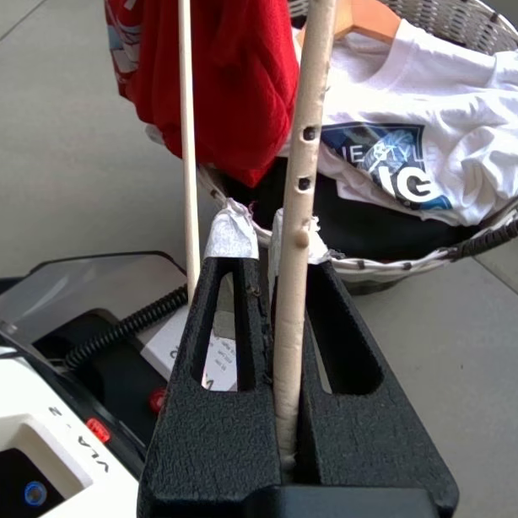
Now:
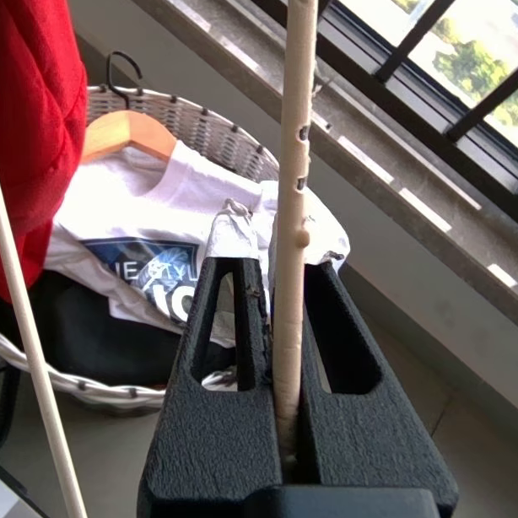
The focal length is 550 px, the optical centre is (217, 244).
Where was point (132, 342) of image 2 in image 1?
[358, 221]
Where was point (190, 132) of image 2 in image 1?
[415, 8]
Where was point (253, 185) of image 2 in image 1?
[485, 58]
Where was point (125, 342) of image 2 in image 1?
[352, 220]
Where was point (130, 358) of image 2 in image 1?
[357, 236]
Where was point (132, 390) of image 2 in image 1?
[360, 262]
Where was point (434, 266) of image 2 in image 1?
out of view
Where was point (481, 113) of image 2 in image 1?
out of view
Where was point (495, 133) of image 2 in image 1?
out of view
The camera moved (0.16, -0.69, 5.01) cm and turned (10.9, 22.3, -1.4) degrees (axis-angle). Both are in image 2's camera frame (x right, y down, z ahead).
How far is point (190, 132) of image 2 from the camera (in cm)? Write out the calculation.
In image 1: (415, 8)
Lens distortion: small
Without the rotation = (415, 8) rotated by (-10.9, -22.3, 1.4) degrees = (192, 136)
Shift in y = 136 − 132 = 4 px, too small to triangulate
Estimated depth ≈ 65.7 cm
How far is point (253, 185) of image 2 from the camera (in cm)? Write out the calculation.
In image 1: (485, 58)
Lens distortion: small
Without the rotation = (485, 58) rotated by (-10.9, -22.3, 1.4) degrees = (249, 185)
Shift in x = 249 − 253 = -4 px, too small to triangulate
Estimated depth ≈ 59.5 cm
